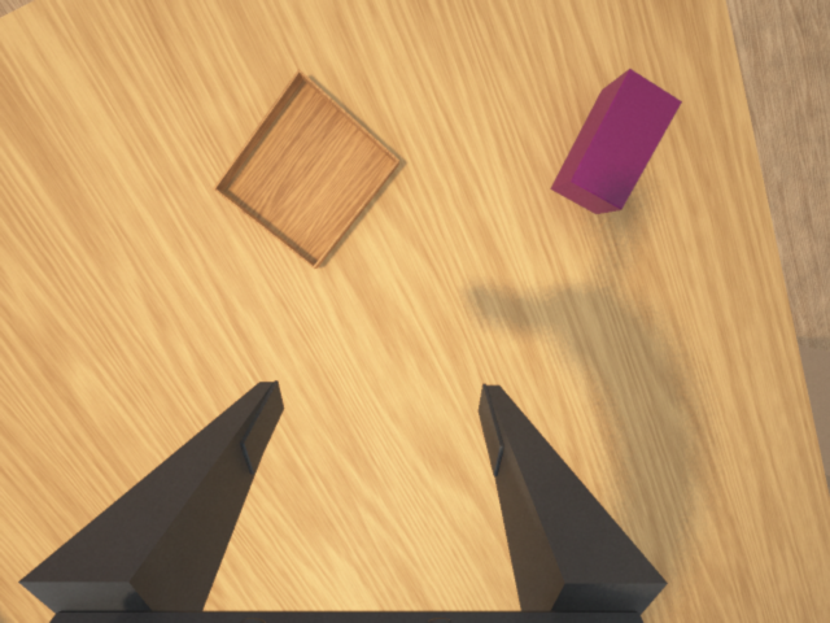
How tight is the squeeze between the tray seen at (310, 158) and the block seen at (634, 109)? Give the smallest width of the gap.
16.0 centimeters
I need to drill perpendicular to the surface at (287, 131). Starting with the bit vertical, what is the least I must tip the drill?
0°
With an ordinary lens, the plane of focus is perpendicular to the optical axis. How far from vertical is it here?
78°
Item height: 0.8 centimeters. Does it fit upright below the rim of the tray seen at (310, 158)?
yep
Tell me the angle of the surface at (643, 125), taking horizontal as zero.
0°
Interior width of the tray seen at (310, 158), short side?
11.4 centimeters
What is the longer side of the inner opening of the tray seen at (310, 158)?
13.2 centimeters
